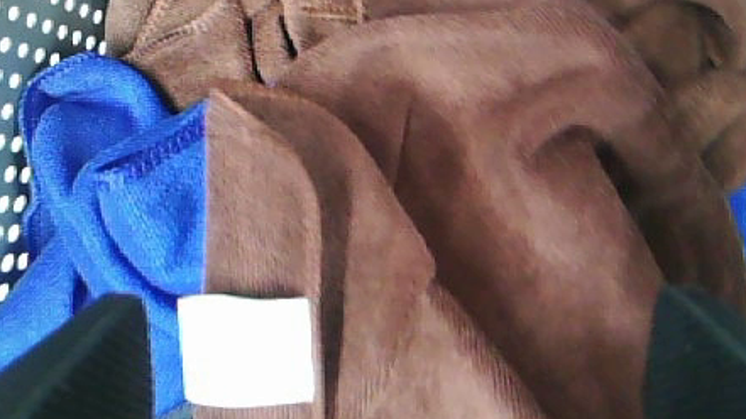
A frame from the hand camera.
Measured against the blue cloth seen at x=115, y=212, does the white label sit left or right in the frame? Right.
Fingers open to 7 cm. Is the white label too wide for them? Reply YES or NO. NO.
